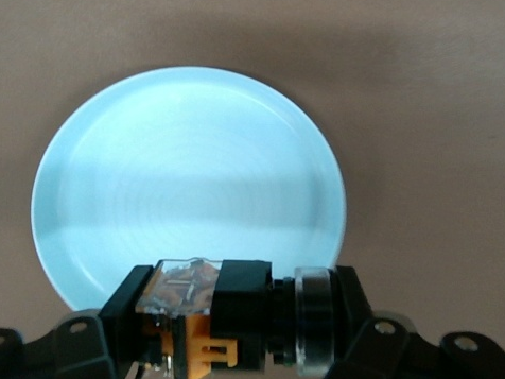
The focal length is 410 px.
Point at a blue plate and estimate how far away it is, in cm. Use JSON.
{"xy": [184, 162], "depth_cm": 24.8}
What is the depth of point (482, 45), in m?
0.26
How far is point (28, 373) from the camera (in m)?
0.10
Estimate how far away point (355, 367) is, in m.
0.09
